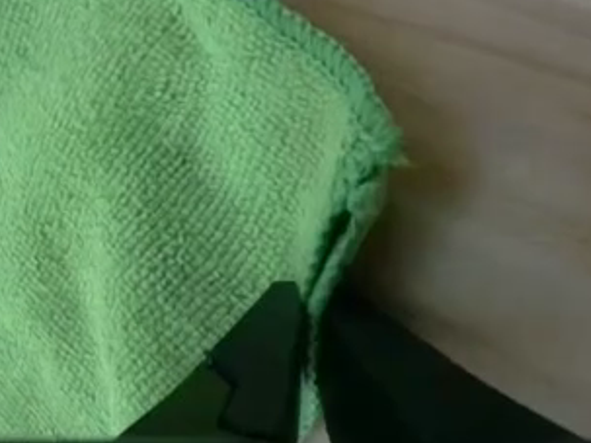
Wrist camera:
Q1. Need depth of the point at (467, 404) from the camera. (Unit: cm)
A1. 6.7 cm

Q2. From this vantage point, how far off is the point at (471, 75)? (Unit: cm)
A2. 8.2 cm

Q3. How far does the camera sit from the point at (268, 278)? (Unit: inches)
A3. 4.1 in

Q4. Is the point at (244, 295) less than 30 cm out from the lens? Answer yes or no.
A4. yes

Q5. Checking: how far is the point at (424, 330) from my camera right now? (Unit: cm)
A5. 9.0 cm

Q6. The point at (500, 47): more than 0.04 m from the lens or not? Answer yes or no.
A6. yes

